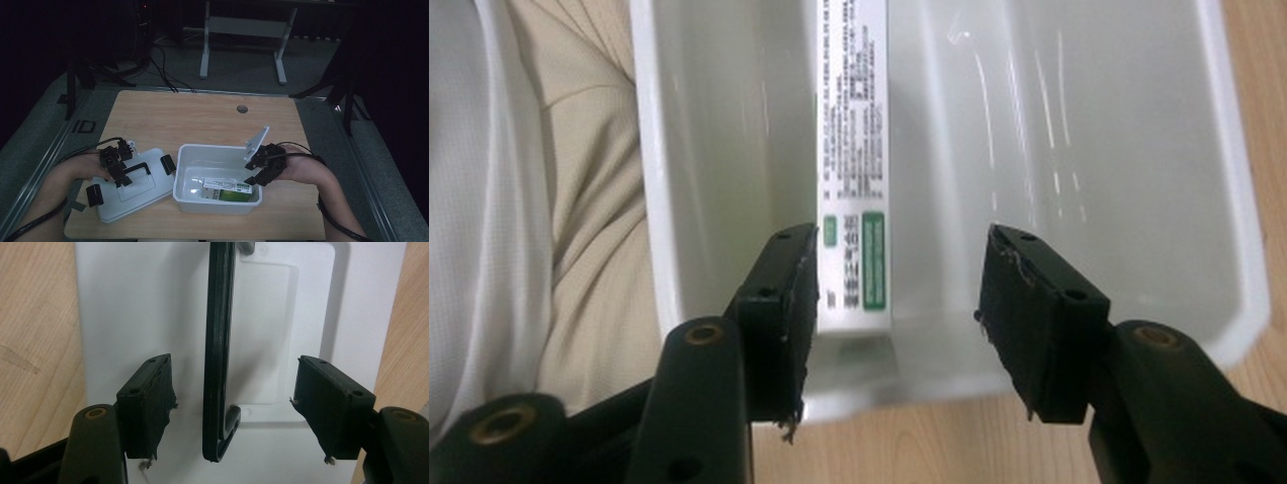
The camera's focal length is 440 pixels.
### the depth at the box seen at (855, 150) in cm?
The camera is separated from the box seen at (855, 150) by 14.4cm.

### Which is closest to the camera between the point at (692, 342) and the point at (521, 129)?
In the comparison between the point at (692, 342) and the point at (521, 129), the closer to the camera is the point at (692, 342).

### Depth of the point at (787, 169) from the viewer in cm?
The z-distance from the camera to the point at (787, 169) is 26.4cm.

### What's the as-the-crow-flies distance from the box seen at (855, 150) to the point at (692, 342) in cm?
The box seen at (855, 150) and the point at (692, 342) are 9.3cm apart.

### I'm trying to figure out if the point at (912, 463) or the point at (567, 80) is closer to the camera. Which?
Of the point at (912, 463) and the point at (567, 80), the one in front from the camera's view is the point at (912, 463).

